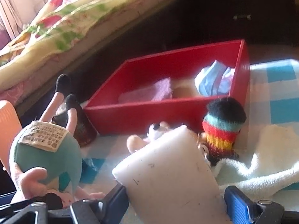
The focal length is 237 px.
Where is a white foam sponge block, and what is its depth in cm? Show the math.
Location: (174, 183)
Endpoints: (138, 216), (216, 180)
Apparent span = sqrt((216 - 138)^2 + (216 - 180)^2) = 86 px
Physical span: about 4.9 cm
Distance = focal length * physical span / apparent span = 237 * 4.9 / 86 = 13.5 cm
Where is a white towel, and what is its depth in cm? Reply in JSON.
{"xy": [272, 164], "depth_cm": 24.5}
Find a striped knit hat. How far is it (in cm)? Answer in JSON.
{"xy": [221, 129], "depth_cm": 26.3}
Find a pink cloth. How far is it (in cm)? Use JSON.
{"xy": [151, 94], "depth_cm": 46.0}
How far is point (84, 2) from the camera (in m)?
0.869
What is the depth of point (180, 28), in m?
1.054
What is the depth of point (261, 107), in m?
0.349
